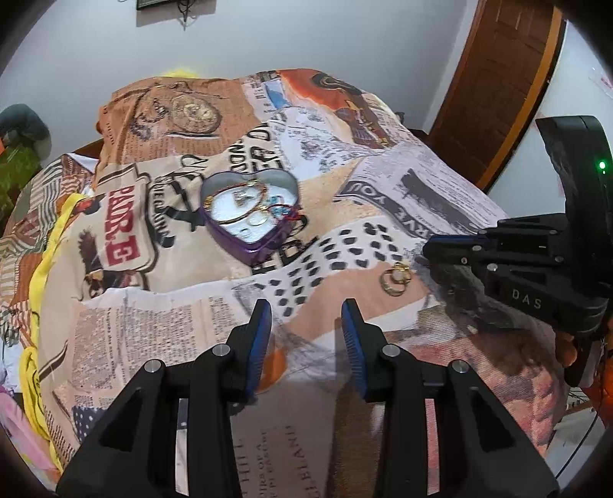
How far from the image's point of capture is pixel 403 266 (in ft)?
0.583

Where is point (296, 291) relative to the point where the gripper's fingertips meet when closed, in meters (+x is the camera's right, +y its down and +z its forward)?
(-0.008, 0.000, 0.051)

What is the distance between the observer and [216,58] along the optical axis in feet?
2.871

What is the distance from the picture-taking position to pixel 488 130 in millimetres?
1237

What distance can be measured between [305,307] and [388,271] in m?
0.069

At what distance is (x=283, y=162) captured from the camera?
295 mm

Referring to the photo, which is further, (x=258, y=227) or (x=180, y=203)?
(x=180, y=203)

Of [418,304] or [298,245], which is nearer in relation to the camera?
[418,304]

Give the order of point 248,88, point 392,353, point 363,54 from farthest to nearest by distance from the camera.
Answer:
point 363,54, point 248,88, point 392,353

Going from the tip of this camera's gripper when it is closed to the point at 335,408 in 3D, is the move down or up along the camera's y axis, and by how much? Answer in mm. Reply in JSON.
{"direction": "down", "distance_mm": 54}

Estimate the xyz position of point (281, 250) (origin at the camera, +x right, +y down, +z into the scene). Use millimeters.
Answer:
(-25, 3, 224)

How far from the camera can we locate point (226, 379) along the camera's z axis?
6.6cm

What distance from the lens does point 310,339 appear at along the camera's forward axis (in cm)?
14.0

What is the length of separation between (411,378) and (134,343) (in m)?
0.182

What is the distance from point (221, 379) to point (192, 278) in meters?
0.147

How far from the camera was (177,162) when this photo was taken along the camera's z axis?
0.362 metres

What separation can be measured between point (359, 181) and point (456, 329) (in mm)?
175

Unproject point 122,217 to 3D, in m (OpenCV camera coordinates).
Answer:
(-0.196, -0.031, 0.192)

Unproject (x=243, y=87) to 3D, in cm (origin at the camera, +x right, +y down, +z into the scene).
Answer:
(-19.3, -47.7, 57.0)

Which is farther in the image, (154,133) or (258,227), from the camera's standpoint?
(154,133)

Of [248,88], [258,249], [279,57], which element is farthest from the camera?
[279,57]

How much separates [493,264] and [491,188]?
1.280 m

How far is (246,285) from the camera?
0.196m

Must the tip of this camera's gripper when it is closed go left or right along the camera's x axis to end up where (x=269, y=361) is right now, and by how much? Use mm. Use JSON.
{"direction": "left", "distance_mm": 27}

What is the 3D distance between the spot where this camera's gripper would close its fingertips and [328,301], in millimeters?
28

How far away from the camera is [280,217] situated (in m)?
0.211

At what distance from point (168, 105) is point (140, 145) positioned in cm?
11.6
